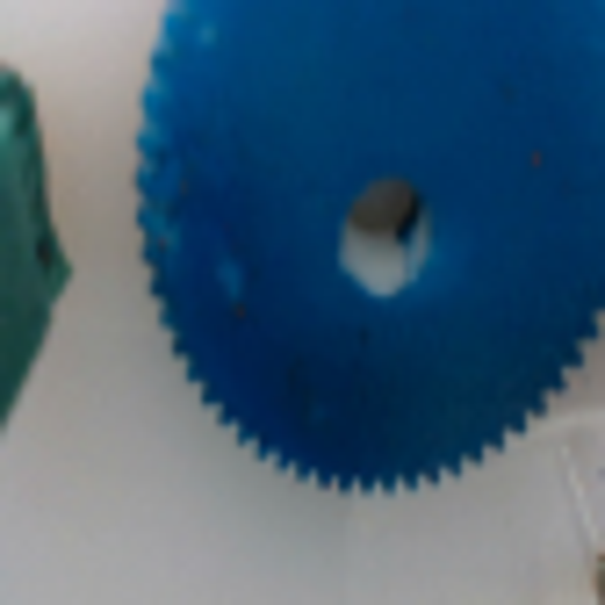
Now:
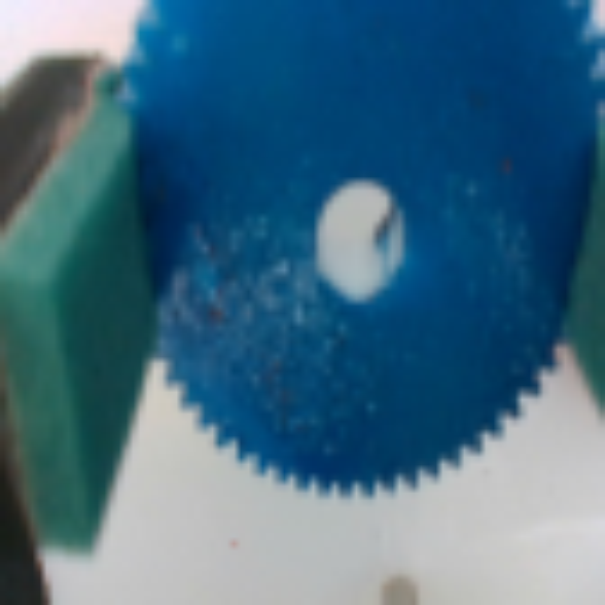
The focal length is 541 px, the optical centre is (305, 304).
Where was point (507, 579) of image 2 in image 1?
out of view
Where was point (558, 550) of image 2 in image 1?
out of view
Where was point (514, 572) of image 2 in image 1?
out of view
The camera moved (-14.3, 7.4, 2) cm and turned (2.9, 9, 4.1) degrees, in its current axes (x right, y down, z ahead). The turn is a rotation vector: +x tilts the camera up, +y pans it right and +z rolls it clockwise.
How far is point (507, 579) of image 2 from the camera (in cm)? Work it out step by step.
Same point in image 1: out of view, so can't triangulate
Depth by eye ≈ 40.1 cm
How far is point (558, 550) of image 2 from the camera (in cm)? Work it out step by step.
Same point in image 1: out of view, so can't triangulate
Depth by eye ≈ 40.2 cm
